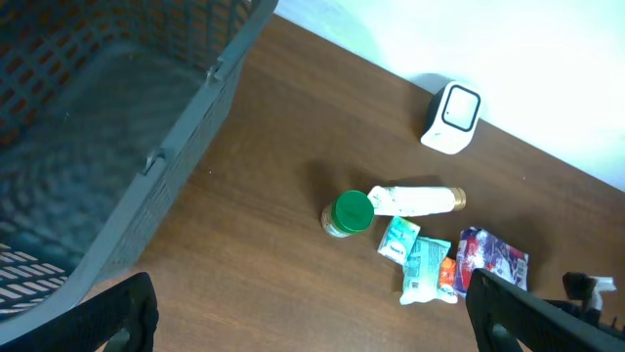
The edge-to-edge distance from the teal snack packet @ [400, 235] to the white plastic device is 18.1 cm.
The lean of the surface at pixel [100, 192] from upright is 90°.
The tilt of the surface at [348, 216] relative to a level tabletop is 2°.
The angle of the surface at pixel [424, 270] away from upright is 76°.
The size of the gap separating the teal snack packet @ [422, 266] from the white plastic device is 19.3 cm.
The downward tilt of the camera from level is 66°.
